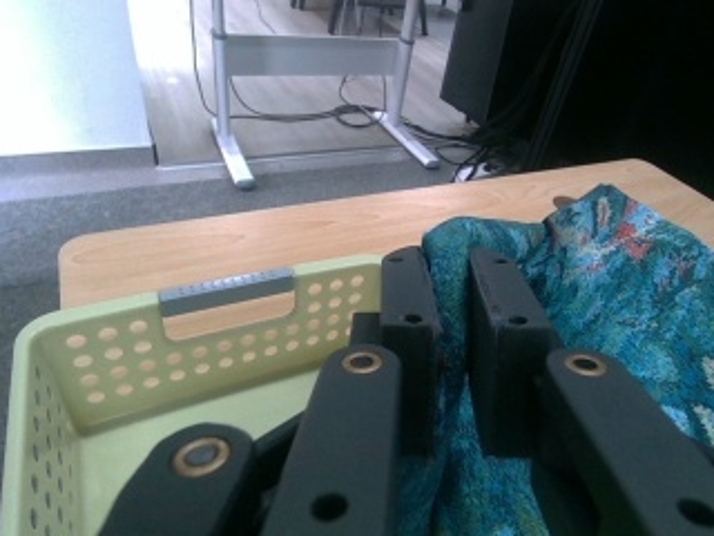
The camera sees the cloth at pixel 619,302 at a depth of 14.4 centimetres.
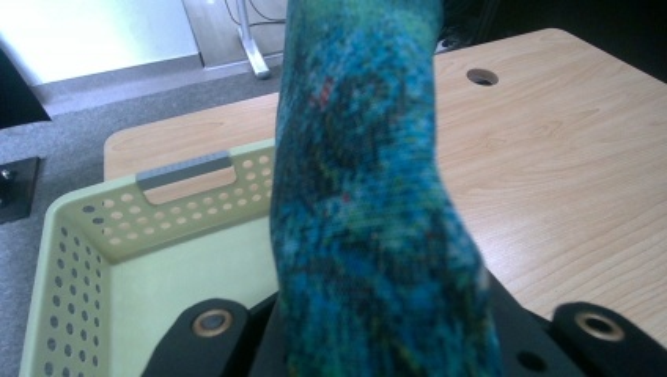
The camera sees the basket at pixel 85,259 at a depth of 28.3 centimetres.
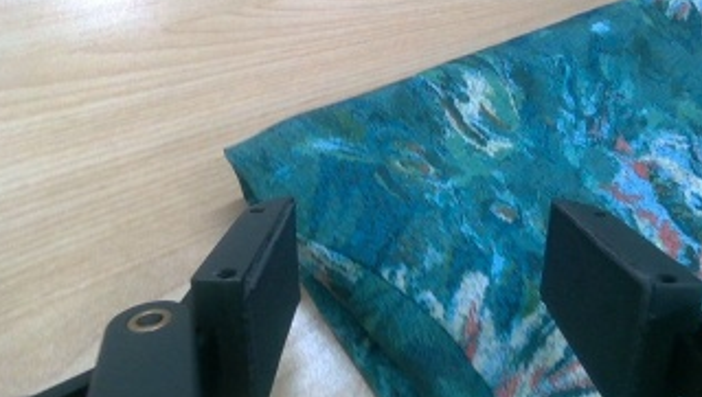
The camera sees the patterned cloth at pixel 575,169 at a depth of 16.7 centimetres.
